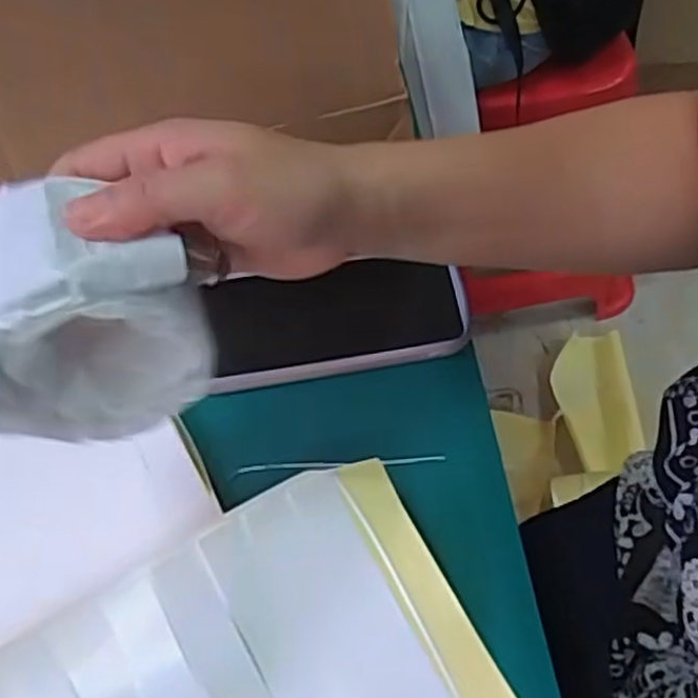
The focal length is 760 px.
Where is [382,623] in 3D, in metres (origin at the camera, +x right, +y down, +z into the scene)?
(0.017, 0.127, 0.375)

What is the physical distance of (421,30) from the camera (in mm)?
857

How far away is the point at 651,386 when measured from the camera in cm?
114.6

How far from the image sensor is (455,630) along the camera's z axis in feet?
1.22

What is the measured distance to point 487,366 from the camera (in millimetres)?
1261

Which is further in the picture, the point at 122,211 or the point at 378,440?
the point at 378,440

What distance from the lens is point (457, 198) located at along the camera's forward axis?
1.020ft

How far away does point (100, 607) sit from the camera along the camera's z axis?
36.3 cm

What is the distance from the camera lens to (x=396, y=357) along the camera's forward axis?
0.46 m

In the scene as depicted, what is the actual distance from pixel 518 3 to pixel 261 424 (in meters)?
0.62

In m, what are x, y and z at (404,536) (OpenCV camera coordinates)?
(0.029, 0.090, 0.383)

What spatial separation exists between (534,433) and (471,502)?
2.725 feet

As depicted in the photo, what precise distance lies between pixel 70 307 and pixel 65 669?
0.597 feet

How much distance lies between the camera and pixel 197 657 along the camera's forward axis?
14.11 inches

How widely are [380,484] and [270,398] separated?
0.347ft

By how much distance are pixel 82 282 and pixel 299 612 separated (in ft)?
0.64

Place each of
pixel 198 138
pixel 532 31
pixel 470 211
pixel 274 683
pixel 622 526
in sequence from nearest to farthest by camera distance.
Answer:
1. pixel 198 138
2. pixel 470 211
3. pixel 274 683
4. pixel 622 526
5. pixel 532 31

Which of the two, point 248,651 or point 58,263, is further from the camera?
point 248,651

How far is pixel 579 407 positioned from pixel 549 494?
14.3 cm

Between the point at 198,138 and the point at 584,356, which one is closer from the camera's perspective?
the point at 198,138

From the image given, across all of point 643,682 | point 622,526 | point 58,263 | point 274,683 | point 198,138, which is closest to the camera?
point 58,263

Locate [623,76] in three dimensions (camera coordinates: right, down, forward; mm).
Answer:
(368, -364, 947)

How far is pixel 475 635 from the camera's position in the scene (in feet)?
1.22
